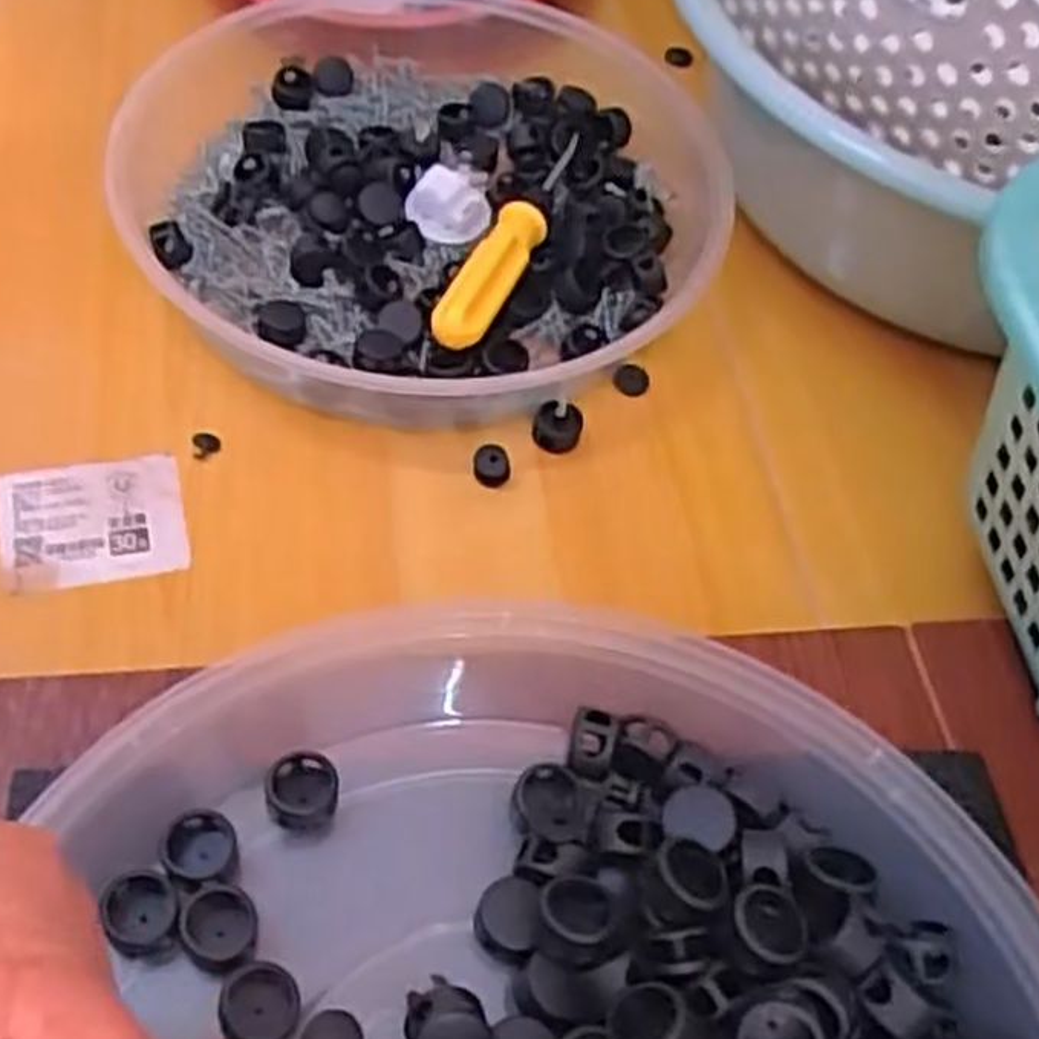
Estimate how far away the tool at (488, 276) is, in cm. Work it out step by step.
Edge pixels: (536, 205), (442, 348)
Actual size parallel to the image plane: about 6.3 cm
Apparent size = sqrt((536 - 442)^2 + (348 - 205)^2) = 171 px
Focal length: about 1200 px
Distance = focal length * actual size / apparent size = 1200 * 6.3 / 171 = 44.2 cm
